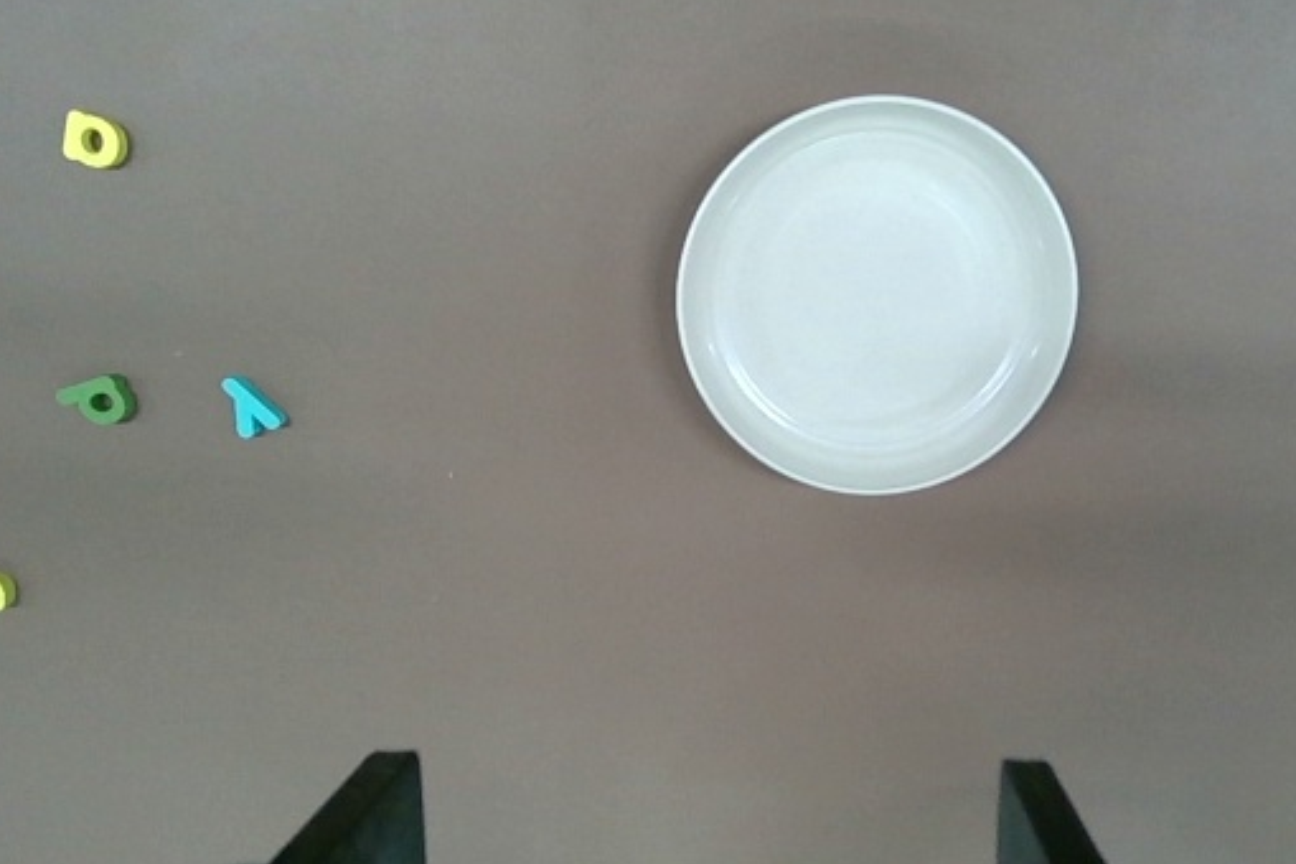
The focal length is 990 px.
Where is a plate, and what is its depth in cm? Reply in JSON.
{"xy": [875, 285], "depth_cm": 50.1}
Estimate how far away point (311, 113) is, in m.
0.477
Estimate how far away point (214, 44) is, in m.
0.467
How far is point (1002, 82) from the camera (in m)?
0.479
